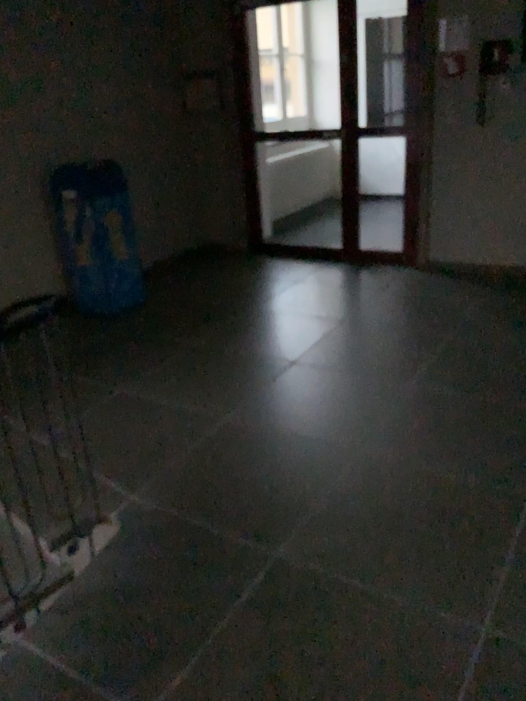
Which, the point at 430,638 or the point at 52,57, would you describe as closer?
the point at 430,638

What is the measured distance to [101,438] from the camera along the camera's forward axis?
9.33 ft

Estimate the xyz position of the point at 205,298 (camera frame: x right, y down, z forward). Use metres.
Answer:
(-0.43, -0.34, 4.54)

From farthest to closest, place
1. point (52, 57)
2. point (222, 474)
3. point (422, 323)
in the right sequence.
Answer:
point (52, 57) → point (422, 323) → point (222, 474)

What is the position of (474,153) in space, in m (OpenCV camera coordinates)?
(1.56, -1.39, 4.36)

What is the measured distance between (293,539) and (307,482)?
333 mm

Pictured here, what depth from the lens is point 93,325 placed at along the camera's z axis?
13.9 feet

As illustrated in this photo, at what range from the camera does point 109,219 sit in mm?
4180

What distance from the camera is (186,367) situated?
11.4 ft

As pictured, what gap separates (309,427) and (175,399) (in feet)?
2.55

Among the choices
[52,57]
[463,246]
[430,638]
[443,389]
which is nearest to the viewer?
[430,638]

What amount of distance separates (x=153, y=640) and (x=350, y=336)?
229cm

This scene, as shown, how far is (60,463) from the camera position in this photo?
2.19m

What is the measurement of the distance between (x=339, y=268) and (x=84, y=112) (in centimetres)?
235

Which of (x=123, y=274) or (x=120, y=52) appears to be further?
(x=120, y=52)

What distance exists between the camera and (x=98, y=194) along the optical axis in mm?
4121

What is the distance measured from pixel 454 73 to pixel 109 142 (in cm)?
269

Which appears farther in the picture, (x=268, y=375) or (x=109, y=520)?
(x=268, y=375)

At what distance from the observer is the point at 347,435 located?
2680 millimetres

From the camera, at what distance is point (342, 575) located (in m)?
1.92

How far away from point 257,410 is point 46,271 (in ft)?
7.62

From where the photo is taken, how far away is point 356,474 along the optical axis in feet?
7.93

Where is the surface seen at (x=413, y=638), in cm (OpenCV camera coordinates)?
(43, 84, 168)
